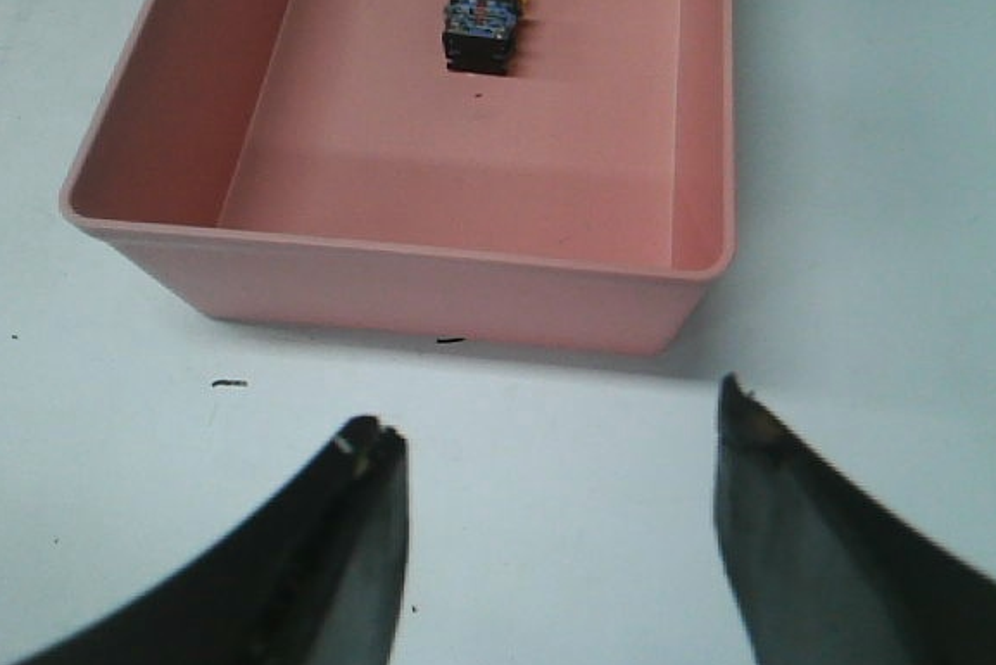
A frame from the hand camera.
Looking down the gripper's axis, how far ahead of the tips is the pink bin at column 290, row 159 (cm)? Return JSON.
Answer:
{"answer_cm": 31.2}
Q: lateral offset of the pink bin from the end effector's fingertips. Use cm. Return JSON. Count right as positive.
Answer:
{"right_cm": -13.0}
